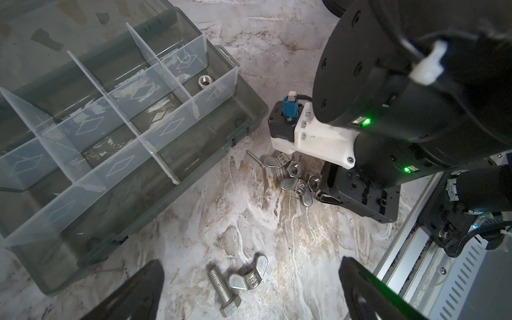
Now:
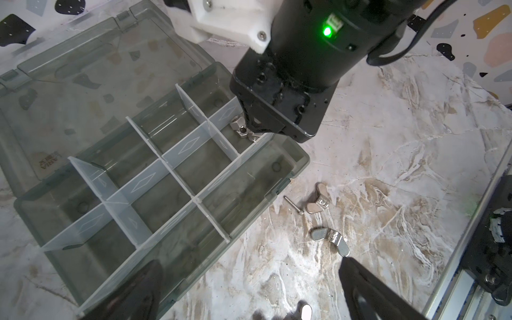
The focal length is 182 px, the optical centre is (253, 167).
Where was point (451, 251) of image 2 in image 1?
[409, 209]
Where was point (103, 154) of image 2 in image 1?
[49, 98]
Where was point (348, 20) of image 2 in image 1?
moved
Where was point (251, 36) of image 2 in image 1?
moved
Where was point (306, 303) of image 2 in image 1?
[262, 255]
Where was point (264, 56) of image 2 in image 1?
moved
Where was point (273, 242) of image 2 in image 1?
[232, 195]
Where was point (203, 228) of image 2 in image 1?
[159, 180]
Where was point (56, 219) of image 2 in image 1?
out of view
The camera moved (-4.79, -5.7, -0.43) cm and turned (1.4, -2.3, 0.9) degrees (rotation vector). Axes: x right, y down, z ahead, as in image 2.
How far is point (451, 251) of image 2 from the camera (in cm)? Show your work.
Same point in image 1: (409, 209)
Lens distortion: small, but non-square pixels can throw off triangulation
Estimated depth: about 28.9 cm
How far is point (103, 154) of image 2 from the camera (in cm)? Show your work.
Same point in image 1: (49, 98)
Lens distortion: small
Without the rotation = (49, 98) rotated by (-1.4, 2.3, -0.9) degrees = (65, 109)
Shift in y = 109 - 154 = -45 px
Pixels from centre = 109 - 167 = -58 px
Depth = (focal length * move down - pixels from centre * move ahead) / shift = (182 * (-5.7) - (-58) * (-0.43)) / (-45) = (-1037.4 - 24.94) / (-45) = -1062.34 / (-45) = 23.6 cm
